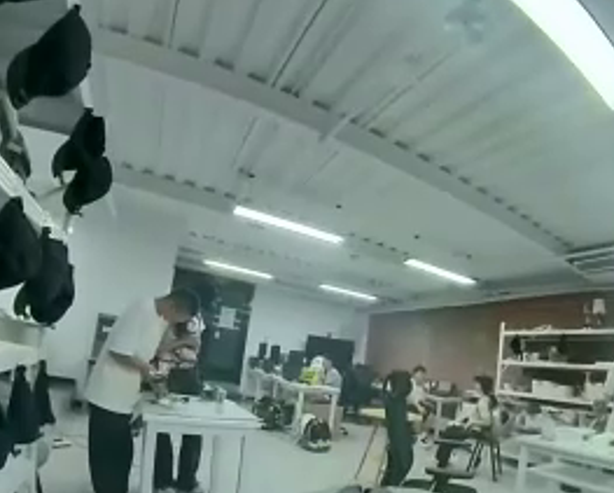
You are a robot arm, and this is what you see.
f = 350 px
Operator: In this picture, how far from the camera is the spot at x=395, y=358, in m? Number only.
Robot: 4.726
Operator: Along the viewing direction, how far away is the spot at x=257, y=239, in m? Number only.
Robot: 4.833
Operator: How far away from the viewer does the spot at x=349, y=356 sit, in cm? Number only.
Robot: 450.3
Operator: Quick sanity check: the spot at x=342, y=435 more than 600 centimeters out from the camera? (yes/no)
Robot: no
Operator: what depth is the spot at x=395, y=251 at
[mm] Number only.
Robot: 4724
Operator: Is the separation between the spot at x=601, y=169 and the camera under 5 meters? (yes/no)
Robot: yes
